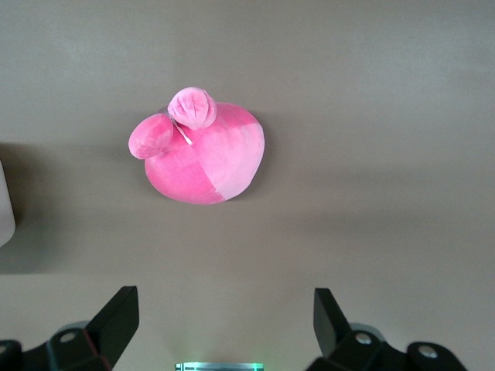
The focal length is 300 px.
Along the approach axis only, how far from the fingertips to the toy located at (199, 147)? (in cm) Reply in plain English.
In the gripper's forward direction, the gap from the tips to the toy located at (199, 147) measures 22.4 cm.
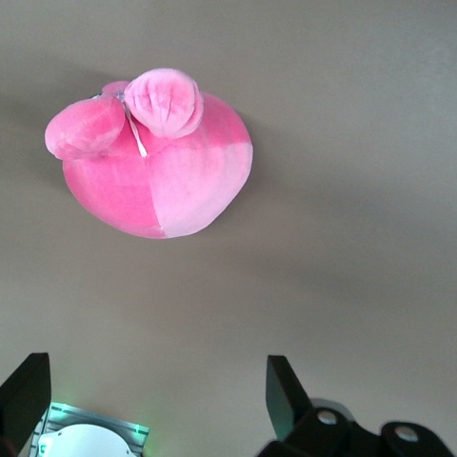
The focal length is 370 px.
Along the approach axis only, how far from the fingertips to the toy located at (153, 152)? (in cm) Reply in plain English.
In the gripper's forward direction, the gap from the tips to the toy located at (153, 152) measures 13.2 cm.
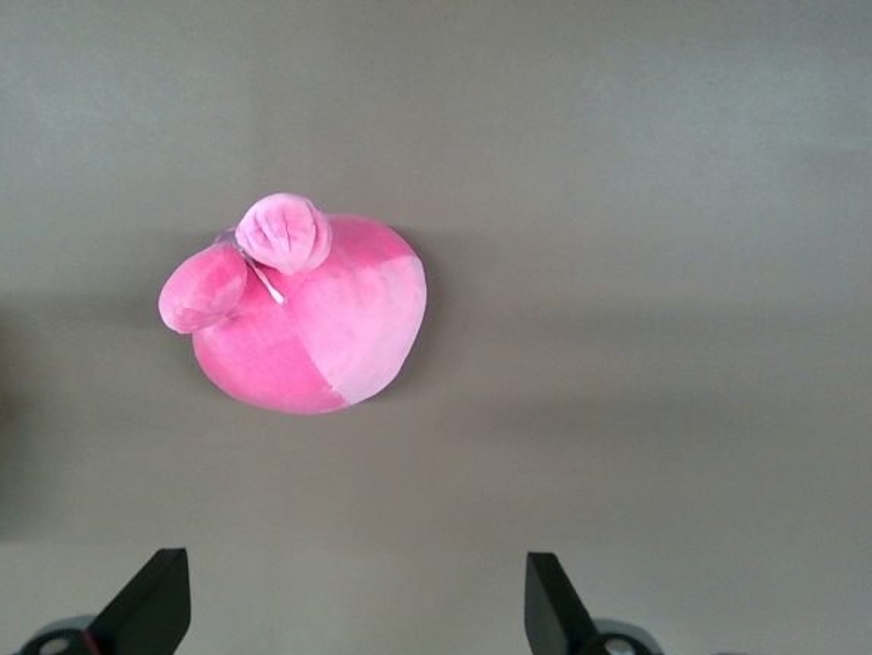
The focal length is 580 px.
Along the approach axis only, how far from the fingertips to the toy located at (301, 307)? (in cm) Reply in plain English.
In the gripper's forward direction, the gap from the tips to the toy located at (301, 307) measures 21.4 cm.
